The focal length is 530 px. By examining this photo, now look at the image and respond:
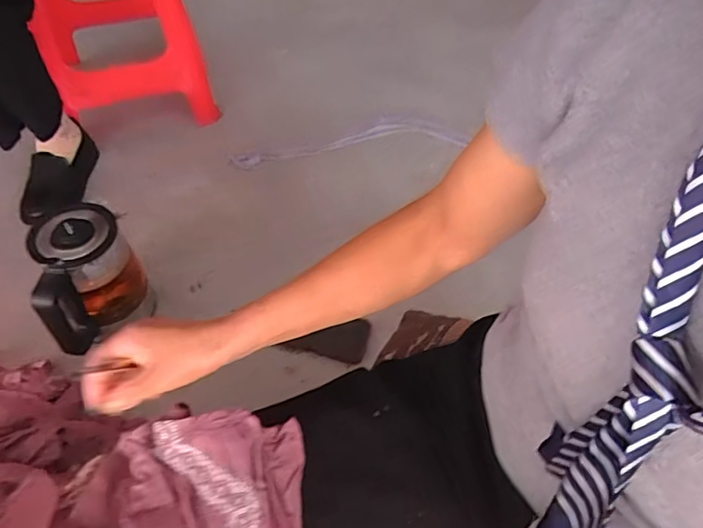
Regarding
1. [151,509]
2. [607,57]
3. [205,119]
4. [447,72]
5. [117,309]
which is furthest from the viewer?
[447,72]

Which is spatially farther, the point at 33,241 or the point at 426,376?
the point at 33,241

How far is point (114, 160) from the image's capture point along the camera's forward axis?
3.609ft

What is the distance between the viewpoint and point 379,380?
20.79 inches

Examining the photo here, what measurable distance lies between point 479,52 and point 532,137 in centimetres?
148.0

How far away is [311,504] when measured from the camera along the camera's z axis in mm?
474

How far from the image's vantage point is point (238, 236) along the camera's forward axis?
1.030 metres

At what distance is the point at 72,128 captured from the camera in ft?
3.302

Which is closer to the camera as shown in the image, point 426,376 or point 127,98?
point 426,376

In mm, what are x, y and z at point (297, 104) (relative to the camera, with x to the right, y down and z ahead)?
(-130, -386, 1290)

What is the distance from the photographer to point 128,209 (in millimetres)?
1015

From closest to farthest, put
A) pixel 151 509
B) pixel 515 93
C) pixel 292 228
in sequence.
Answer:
1. pixel 515 93
2. pixel 151 509
3. pixel 292 228

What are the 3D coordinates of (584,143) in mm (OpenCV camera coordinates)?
(110, -57, 252)

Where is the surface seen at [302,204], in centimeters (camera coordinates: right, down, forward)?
(-9.9, -12.1, 108.6)

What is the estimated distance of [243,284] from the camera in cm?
93.4

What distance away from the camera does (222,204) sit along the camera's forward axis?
1070 mm

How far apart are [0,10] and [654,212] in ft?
2.950

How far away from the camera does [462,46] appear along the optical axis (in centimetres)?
164.9

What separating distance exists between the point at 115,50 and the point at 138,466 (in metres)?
1.231

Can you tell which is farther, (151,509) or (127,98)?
(127,98)

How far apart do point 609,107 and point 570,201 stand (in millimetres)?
46

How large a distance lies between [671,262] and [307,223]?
89.0 centimetres

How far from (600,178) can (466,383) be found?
31.4 cm
